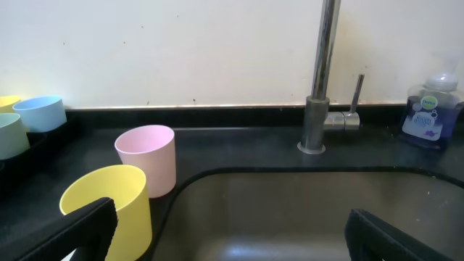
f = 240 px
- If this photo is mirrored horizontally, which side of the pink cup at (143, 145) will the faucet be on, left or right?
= left
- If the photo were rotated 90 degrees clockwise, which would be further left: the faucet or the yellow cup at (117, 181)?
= the yellow cup
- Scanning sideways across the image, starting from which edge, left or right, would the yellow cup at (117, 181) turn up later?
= right
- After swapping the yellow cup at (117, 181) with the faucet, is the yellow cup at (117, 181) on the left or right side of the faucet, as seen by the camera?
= right
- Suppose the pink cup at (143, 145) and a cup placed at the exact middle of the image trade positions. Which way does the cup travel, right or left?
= left
